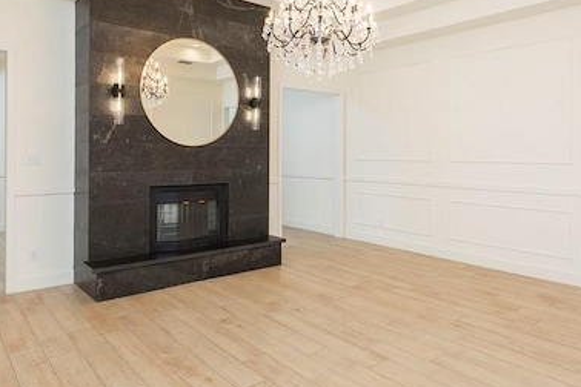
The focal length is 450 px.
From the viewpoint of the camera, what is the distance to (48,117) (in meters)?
4.45

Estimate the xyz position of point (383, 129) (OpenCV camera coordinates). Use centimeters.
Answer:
(138, -97, 658)

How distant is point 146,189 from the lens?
459 centimetres

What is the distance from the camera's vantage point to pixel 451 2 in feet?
16.8

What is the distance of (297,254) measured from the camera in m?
6.12

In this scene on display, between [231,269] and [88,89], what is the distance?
2.39 meters

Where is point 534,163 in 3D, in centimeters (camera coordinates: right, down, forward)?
(274, -35, 501)

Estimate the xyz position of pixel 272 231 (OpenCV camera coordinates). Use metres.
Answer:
(-0.25, 0.50, 6.24)

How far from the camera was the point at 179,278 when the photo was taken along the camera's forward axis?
4642mm

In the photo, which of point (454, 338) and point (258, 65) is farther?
point (258, 65)

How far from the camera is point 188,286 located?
15.2 ft

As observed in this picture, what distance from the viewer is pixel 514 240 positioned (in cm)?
524

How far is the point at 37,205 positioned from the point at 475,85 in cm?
514

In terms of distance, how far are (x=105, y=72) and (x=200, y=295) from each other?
234 cm

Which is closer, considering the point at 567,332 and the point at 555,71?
the point at 567,332

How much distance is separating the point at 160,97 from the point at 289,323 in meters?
2.62

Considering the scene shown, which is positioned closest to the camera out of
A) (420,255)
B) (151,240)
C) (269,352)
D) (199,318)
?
(269,352)

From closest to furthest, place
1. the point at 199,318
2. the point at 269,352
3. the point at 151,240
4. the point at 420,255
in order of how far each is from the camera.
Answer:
1. the point at 269,352
2. the point at 199,318
3. the point at 151,240
4. the point at 420,255

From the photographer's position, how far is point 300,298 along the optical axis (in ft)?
14.1

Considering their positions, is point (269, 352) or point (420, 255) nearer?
point (269, 352)

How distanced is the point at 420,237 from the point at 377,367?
11.5ft

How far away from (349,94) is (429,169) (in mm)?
1847

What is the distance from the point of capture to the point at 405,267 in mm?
5445
